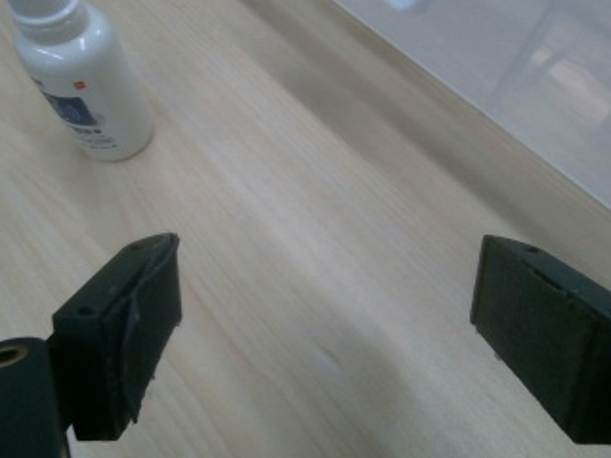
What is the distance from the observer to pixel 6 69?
18.5cm

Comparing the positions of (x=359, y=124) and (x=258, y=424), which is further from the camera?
(x=359, y=124)

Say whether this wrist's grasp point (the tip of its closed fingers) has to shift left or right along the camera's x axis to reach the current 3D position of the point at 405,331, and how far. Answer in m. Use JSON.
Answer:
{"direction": "right", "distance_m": 0.031}

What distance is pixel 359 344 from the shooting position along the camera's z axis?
0.144 metres

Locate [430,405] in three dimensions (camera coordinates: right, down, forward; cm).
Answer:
(4.1, 5.8, 13.7)

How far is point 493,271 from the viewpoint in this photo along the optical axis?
9.1cm

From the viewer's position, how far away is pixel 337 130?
0.588 feet

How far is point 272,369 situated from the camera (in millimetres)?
139

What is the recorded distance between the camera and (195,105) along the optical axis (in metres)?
0.181

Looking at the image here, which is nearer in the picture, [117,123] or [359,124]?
[117,123]

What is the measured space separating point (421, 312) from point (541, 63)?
0.139m

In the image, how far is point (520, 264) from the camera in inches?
3.27

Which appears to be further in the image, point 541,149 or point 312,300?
point 541,149

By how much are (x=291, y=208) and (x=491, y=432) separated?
10.2 cm

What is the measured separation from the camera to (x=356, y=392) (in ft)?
0.451

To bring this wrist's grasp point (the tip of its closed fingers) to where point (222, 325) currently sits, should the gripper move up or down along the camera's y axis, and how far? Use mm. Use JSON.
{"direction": "down", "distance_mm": 27}

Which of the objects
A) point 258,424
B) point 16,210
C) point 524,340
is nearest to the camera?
point 524,340

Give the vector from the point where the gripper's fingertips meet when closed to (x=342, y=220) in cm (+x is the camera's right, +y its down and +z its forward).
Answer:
(1.0, -1.0, 5.0)

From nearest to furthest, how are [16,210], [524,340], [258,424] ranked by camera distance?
[524,340], [258,424], [16,210]

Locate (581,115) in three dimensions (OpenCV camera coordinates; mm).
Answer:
(122, -51, 189)

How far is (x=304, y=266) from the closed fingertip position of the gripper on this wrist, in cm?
4.2

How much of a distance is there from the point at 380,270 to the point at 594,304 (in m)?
0.088

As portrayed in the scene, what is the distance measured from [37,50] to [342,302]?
0.127 metres

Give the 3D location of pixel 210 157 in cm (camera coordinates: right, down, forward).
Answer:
(-3.9, -3.0, 17.1)

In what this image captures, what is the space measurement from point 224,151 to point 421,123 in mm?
86

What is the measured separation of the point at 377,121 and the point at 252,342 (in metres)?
0.107

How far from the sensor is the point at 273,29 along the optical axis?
0.663ft
